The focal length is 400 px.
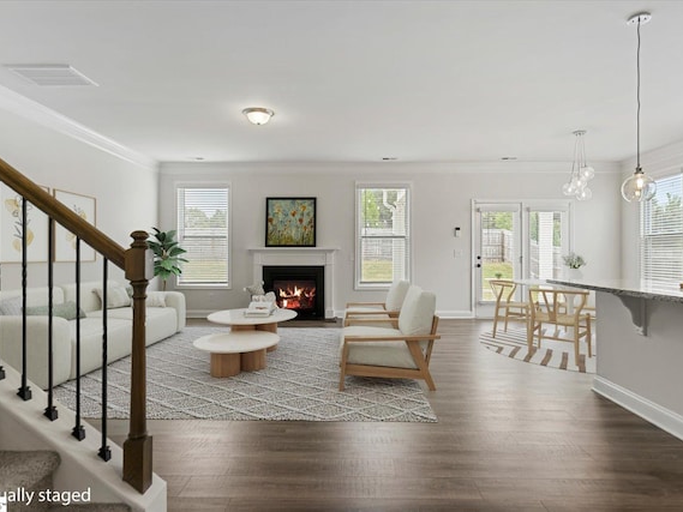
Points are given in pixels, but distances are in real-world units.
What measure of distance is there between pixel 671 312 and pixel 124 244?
6908 millimetres

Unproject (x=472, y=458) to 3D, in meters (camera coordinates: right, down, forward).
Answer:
(0.79, 1.22, 2.41)

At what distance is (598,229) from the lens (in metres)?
7.35

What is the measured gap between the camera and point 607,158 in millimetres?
6966

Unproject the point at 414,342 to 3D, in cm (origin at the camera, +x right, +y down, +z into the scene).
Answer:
(64, 75, 350)

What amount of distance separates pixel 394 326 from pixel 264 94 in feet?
9.35

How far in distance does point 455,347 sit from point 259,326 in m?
2.53

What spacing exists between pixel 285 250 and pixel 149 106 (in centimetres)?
339

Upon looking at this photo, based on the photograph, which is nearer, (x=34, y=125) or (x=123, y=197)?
(x=34, y=125)

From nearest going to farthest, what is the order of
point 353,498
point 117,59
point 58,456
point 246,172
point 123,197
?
point 58,456 < point 353,498 < point 117,59 < point 123,197 < point 246,172

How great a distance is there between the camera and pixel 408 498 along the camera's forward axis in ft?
6.66

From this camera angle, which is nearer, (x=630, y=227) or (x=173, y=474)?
(x=173, y=474)

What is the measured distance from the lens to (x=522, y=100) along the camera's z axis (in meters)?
4.33

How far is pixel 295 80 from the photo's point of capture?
3892mm

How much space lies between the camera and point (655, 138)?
18.8 feet

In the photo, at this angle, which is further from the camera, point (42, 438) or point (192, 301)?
point (192, 301)

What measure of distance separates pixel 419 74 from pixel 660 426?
340cm

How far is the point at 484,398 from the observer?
340 centimetres

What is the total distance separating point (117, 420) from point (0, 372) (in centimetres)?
132

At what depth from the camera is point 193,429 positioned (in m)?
2.79

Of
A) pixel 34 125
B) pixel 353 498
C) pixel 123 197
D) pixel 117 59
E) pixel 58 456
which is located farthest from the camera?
pixel 123 197

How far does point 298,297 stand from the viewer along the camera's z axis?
24.4ft

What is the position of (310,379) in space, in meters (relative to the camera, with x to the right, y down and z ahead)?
(-0.30, 1.19, 3.87)
